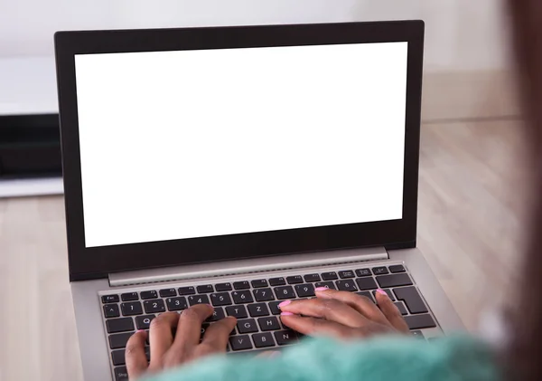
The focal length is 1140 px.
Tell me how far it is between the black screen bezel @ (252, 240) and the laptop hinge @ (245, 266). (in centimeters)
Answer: 2.7
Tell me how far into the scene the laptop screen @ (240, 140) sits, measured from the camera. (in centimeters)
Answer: 101.8
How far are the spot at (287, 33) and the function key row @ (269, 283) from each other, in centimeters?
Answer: 21.9
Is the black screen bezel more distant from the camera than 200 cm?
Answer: nope
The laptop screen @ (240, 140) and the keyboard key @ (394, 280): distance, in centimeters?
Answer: 18.5
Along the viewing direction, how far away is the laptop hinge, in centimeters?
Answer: 101.9
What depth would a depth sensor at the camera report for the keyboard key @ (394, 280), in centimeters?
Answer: 101.5
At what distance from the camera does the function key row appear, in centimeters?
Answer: 100.1
